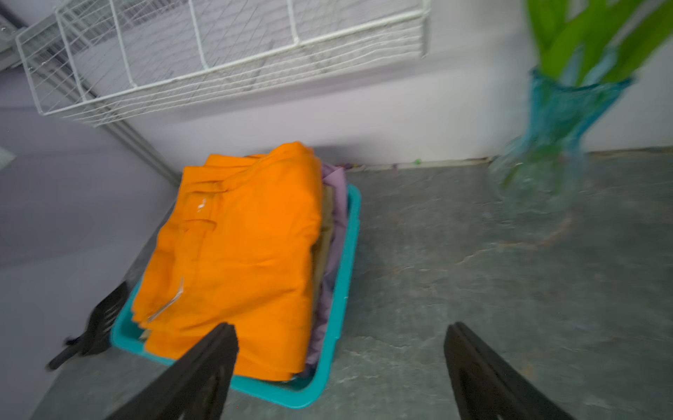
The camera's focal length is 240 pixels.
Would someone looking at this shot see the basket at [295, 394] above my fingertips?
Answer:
no
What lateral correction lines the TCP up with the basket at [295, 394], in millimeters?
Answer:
40 mm to the left
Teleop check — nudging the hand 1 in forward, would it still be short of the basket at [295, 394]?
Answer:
yes
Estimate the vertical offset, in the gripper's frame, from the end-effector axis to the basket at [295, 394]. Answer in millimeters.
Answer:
171 mm down
